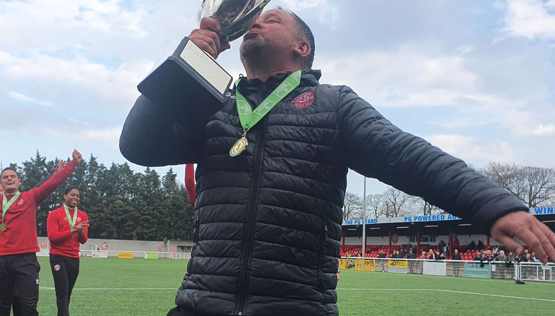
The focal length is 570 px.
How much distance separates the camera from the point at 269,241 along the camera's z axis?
223 cm

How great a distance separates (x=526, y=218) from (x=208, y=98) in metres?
1.23

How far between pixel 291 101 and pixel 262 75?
252 mm

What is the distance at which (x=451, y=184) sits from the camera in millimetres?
1983

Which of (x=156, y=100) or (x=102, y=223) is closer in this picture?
(x=156, y=100)

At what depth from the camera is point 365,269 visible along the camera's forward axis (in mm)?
36517

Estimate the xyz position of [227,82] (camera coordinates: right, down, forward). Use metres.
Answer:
(-0.20, -0.31, 2.29)

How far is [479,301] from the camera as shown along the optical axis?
13.4 meters

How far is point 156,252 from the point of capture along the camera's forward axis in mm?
64112

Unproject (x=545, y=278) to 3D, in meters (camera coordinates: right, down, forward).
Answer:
(11.64, 5.23, 24.40)

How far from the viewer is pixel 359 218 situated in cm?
6971

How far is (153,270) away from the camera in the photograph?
2583 cm

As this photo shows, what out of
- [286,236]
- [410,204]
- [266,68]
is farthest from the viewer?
[410,204]

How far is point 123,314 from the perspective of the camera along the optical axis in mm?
9659

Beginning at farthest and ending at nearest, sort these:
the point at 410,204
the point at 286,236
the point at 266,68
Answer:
1. the point at 410,204
2. the point at 266,68
3. the point at 286,236

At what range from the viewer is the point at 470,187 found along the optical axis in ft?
6.39

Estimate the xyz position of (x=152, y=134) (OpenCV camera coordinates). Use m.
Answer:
(-0.54, -0.10, 2.46)

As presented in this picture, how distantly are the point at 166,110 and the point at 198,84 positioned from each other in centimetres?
26

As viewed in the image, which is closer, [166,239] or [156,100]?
[156,100]

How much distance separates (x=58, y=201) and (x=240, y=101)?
3316 inches

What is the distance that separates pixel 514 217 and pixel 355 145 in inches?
27.4

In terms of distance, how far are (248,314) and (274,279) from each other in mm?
160

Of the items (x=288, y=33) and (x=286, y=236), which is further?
(x=288, y=33)
